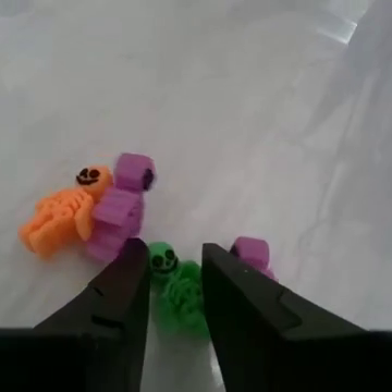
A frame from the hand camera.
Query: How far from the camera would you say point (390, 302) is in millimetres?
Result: 114
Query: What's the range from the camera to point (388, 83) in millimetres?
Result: 159
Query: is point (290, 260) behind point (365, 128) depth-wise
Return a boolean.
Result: False
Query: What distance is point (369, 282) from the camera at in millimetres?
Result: 115
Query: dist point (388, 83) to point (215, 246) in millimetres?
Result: 110
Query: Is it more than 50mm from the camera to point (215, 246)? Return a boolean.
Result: True
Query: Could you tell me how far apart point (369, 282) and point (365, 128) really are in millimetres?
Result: 60
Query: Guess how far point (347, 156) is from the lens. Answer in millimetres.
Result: 136
